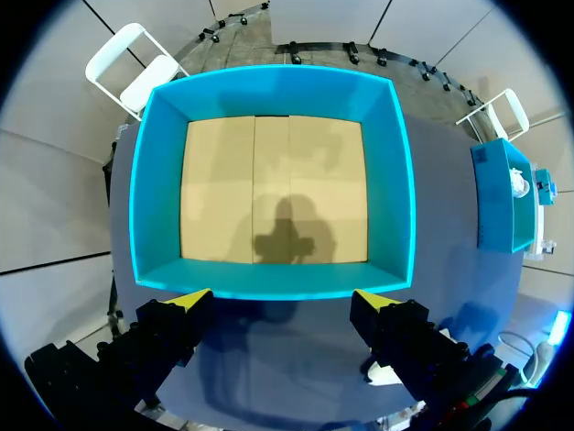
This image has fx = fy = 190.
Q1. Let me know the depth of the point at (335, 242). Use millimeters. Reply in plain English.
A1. The distance between the lens and the point at (335, 242) is 340 mm.

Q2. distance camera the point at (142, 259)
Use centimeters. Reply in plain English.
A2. The range from the camera to the point at (142, 259) is 21.2 cm.

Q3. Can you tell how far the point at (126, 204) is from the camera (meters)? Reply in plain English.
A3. In camera coordinates, the point at (126, 204) has a depth of 0.337 m.

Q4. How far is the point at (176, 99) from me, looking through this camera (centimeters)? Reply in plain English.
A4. In this image, the depth of the point at (176, 99) is roughly 24.7 cm.

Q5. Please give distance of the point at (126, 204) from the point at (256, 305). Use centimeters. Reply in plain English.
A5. Taking depth into account, the point at (126, 204) and the point at (256, 305) are 37.2 cm apart.

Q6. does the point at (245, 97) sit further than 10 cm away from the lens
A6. Yes

